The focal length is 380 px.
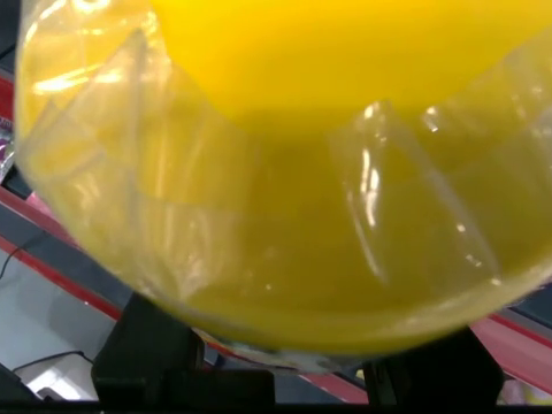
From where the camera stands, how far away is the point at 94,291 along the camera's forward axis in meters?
1.02

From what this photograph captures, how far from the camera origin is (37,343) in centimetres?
101.1

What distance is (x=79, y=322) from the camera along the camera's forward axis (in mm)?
1046

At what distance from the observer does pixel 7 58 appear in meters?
0.34

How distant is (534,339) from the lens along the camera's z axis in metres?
0.26

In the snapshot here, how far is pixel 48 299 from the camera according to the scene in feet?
3.49

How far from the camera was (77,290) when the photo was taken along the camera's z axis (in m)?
1.03
